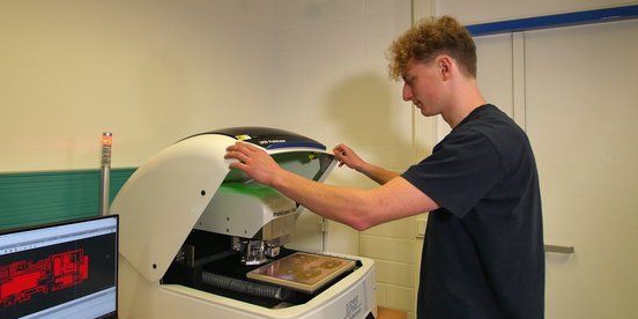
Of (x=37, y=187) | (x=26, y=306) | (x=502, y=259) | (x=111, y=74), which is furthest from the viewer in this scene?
(x=111, y=74)

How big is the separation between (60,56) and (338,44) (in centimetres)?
133

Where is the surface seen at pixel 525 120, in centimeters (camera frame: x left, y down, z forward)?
(-97, -18, 176)

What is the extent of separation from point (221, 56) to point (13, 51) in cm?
94

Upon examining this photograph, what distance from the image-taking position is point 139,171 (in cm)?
109

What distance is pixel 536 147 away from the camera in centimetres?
174

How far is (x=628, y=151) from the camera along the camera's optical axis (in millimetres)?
1605

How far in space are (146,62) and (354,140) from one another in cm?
109

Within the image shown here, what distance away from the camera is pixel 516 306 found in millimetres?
1012

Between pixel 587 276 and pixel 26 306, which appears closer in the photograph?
pixel 26 306

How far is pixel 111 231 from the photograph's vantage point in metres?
1.02

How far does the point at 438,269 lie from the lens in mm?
1095

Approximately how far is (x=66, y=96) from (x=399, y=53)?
45.7 inches

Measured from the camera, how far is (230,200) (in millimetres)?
1071

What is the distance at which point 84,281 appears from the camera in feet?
3.17

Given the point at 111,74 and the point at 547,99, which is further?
the point at 547,99

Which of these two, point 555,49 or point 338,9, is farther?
point 338,9

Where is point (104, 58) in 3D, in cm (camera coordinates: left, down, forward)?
(82, -39, 144)

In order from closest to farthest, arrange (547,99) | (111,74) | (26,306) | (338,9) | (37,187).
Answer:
(26,306) → (37,187) → (111,74) → (547,99) → (338,9)

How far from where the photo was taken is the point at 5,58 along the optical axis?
117cm

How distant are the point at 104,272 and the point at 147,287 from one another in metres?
0.15

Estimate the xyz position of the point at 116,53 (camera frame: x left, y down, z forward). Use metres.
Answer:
(0.80, -0.42, 1.48)

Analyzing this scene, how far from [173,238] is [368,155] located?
4.07 ft
